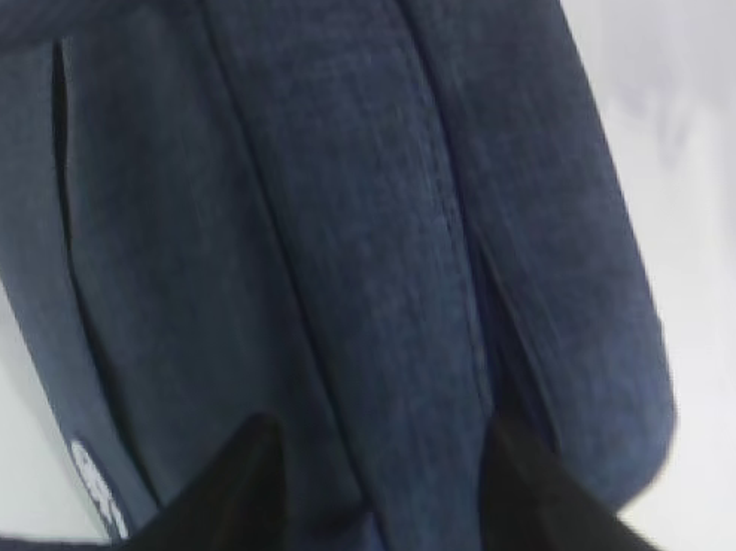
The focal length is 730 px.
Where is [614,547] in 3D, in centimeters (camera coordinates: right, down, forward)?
(2.6, 2.9, 7.9)

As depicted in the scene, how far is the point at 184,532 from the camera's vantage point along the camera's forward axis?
0.083 metres

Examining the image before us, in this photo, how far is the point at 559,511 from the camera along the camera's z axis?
0.284 ft

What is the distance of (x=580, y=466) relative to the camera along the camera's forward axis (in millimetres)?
118

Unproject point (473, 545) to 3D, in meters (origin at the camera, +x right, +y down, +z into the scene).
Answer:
(0.017, 0.044, 0.119)

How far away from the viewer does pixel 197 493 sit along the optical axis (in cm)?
9.1

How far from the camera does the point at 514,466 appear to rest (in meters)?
0.097

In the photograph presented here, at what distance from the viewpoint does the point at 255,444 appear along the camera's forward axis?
10.4 centimetres

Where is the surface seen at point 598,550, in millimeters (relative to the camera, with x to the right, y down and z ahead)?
(24, 29, 78)

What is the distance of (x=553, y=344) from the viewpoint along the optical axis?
11.6cm

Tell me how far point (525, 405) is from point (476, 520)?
20mm

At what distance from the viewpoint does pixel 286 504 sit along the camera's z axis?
117 mm

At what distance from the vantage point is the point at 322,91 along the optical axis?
0.109 metres
